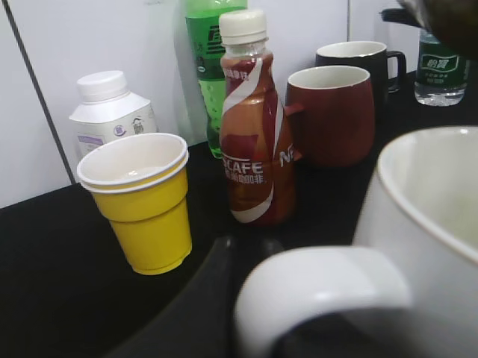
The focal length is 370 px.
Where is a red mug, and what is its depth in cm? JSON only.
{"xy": [328, 112], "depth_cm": 33.1}
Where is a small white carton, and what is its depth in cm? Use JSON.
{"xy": [112, 112], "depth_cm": 29.2}
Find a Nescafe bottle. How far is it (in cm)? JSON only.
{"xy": [253, 142], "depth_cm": 25.6}
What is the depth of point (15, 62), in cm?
32.8
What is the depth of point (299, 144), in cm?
35.6
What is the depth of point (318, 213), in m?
0.291
